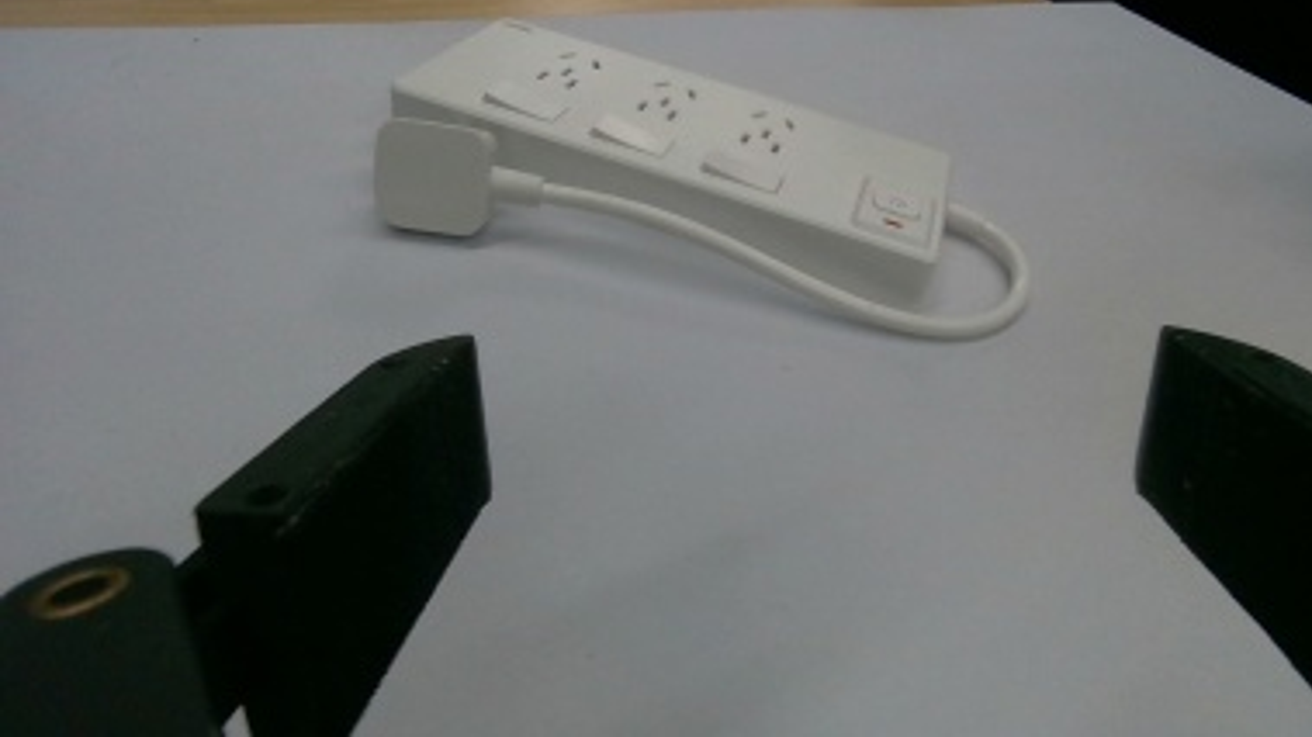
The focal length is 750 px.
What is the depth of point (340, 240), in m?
0.25
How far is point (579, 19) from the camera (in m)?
0.41
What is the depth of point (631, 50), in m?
0.40
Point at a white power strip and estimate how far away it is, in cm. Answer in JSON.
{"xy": [801, 185], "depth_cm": 28.1}
